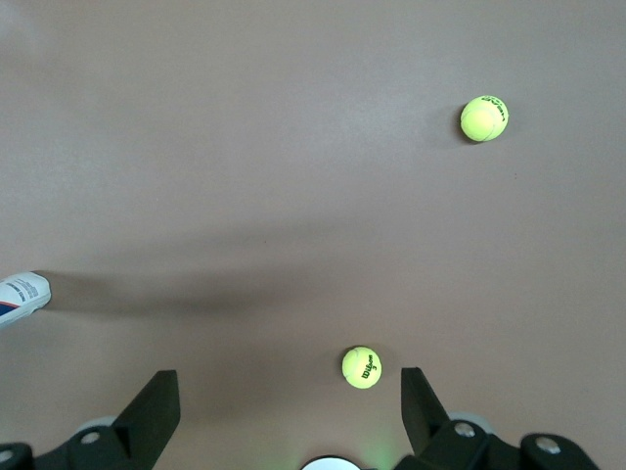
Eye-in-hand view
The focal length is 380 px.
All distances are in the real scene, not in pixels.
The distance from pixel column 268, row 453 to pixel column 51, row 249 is 55.9 centimetres.
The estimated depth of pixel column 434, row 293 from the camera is 66.4 centimetres.
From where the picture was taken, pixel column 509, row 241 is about 64.2 centimetres away.
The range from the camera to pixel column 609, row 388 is 68.6 centimetres.
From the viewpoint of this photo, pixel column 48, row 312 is 69.7 centimetres away.
